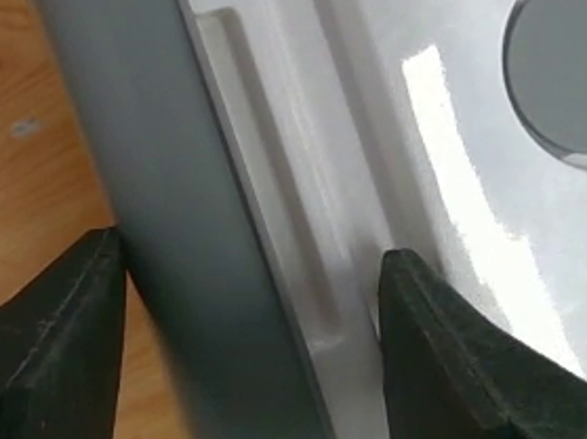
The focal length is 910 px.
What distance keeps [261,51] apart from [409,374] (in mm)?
53

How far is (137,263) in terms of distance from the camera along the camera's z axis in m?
0.140

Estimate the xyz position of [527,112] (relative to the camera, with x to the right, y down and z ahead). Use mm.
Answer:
(37, -17, 145)

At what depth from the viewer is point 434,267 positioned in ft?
0.475

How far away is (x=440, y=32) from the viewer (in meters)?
0.142

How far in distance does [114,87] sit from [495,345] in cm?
6.5

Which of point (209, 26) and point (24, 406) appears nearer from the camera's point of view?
point (24, 406)

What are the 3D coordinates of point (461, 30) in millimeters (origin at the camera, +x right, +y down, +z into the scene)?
(26, -30, 143)

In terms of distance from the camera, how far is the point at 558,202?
5.80 inches

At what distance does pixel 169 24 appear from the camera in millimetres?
132

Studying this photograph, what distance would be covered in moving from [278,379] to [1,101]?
0.175 m

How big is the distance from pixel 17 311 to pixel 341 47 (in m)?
0.064

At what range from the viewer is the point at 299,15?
139 millimetres

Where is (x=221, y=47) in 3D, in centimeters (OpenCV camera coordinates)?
(-1.1, -2.6, 13.7)

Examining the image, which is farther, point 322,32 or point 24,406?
point 322,32

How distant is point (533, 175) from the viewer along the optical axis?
0.146 m

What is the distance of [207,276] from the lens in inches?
5.40

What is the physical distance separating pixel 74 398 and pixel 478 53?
0.275ft

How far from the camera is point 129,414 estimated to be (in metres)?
0.080

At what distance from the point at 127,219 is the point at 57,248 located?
154mm
